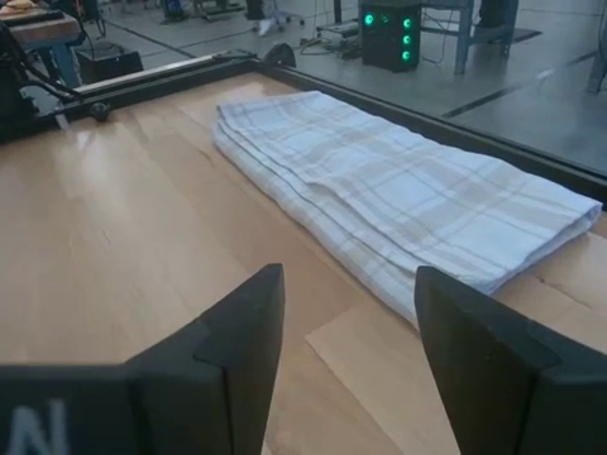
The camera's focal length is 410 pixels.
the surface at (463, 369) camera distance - 8.0 centimeters
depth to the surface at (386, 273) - 25.3 centimeters
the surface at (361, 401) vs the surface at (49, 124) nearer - the surface at (361, 401)
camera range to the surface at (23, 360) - 24.9 centimeters
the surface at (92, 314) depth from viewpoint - 27.6 centimeters
